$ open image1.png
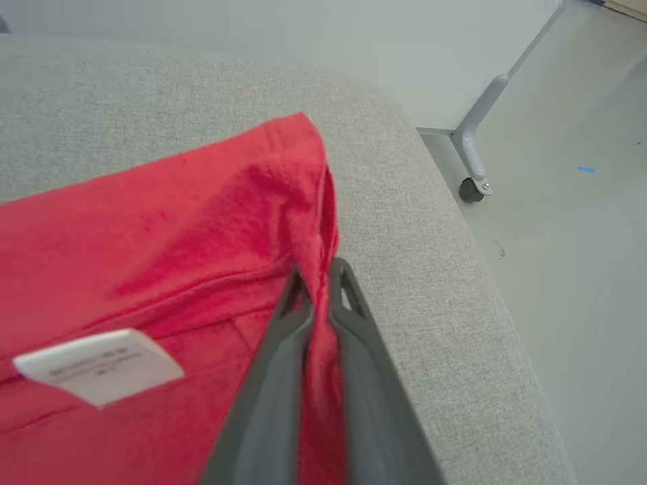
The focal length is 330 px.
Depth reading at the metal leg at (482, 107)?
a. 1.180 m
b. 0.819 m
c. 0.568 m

b

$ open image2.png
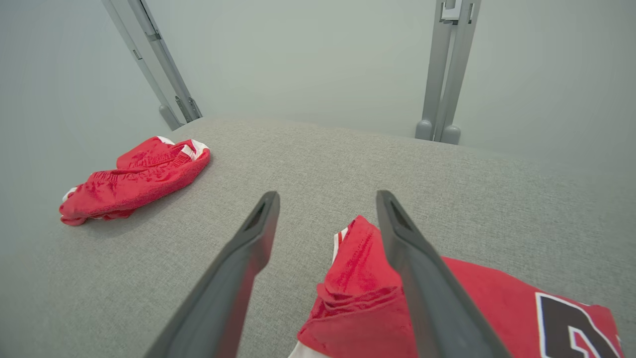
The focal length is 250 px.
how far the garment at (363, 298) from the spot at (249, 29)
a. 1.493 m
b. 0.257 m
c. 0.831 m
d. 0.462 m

c

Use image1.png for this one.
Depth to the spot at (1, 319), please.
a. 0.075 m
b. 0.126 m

b

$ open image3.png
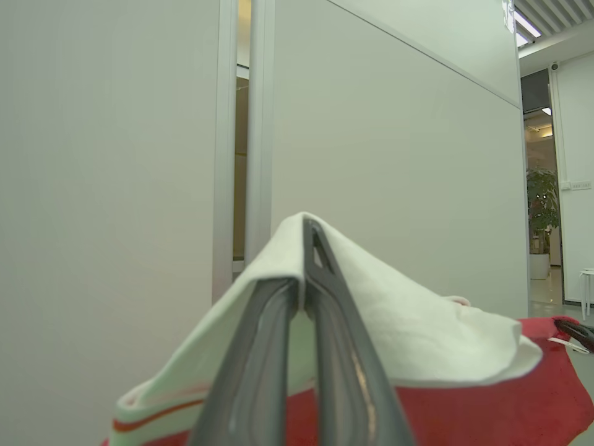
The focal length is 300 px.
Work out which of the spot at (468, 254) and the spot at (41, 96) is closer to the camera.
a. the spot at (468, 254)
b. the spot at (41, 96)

b

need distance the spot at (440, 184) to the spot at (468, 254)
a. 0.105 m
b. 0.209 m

b

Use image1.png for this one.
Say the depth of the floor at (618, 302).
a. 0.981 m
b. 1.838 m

a

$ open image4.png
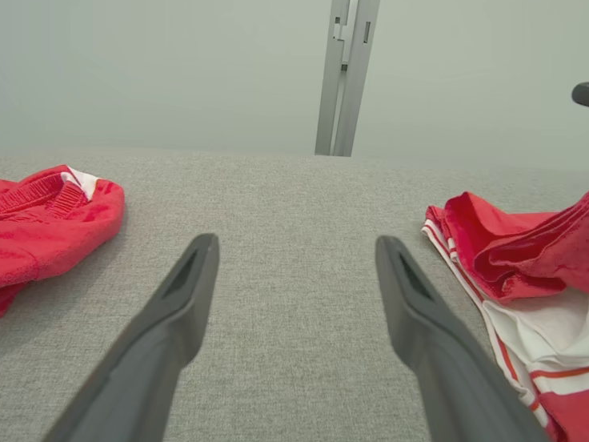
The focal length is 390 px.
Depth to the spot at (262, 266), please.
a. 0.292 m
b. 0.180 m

a

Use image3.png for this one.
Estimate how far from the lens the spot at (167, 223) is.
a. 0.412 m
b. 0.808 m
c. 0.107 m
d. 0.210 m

a

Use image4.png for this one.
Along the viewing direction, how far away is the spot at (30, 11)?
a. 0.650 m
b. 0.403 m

a

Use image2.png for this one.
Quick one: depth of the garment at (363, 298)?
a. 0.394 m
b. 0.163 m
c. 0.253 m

b

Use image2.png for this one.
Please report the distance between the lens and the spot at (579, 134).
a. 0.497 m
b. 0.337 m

a

